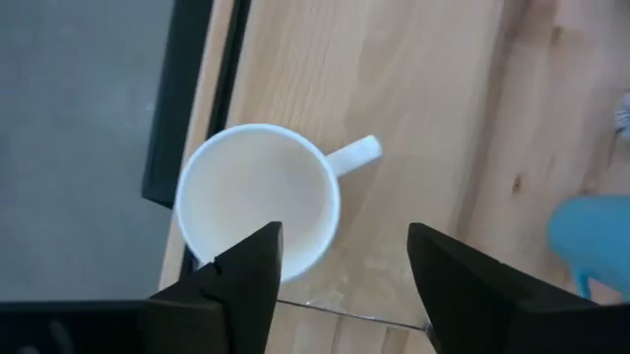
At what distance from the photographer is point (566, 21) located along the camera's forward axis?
298mm

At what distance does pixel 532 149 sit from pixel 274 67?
10.03 inches

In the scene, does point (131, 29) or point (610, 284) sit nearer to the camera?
point (610, 284)

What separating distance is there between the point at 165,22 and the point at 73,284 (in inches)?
40.00

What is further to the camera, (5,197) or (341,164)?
(5,197)

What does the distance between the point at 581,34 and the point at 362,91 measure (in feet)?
0.750

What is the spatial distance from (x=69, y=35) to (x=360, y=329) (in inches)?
54.29

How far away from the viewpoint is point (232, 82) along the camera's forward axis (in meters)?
0.263

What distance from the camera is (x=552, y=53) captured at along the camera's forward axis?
0.300 metres

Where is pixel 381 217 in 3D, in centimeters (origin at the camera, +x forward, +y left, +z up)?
(26.2, -5.2, -3.1)

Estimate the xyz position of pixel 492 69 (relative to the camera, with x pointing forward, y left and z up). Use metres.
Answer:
(0.300, -0.166, 0.105)

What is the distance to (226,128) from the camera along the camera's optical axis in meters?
0.255

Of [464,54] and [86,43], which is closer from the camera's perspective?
[464,54]

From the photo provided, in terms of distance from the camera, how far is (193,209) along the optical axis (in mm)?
164

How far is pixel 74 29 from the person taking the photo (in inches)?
43.59

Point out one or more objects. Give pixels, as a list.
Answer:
- plain white mug (258, 199)

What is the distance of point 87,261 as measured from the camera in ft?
3.811

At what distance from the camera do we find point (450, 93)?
256 millimetres
